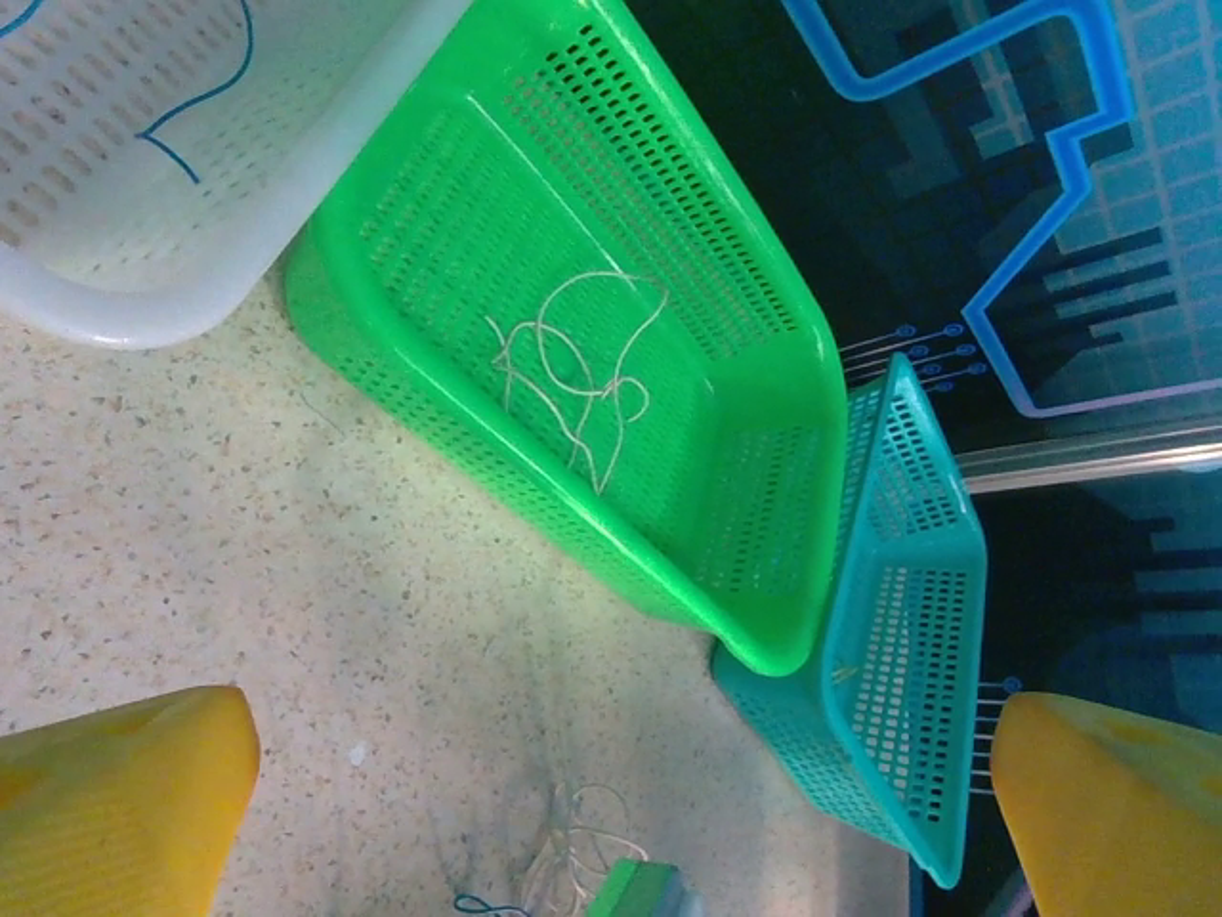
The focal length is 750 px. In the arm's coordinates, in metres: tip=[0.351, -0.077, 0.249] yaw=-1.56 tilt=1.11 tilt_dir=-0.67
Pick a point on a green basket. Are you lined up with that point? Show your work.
Green basket: at (755, 562)
Spot straight below the gripper: (45, 696)
Error right in the picture: about 0.355 m
Error up in the picture: about 0.081 m
Picture right, in the arm's axes = (cos(yaw), sin(yaw)) = (cos(-1.56), sin(-1.56)) = (0.011, -1.000)
Picture up, in the arm's axes = (-sin(yaw), cos(yaw)) = (1.000, 0.011)
Move = error right * picture right + error up * picture up = 0.355 * (0.011, -1.000) + 0.081 * (1.000, 0.011) = (0.085, -0.354) m
Target = tip + move = (0.351, -0.077) + (0.085, -0.354) = (0.436, -0.431) m
Distance to move = sqrt(0.085^2 + (-0.354)^2) = 0.364 m
Lined up (within 0.02 m)? 0.364 >= 0.02, so no
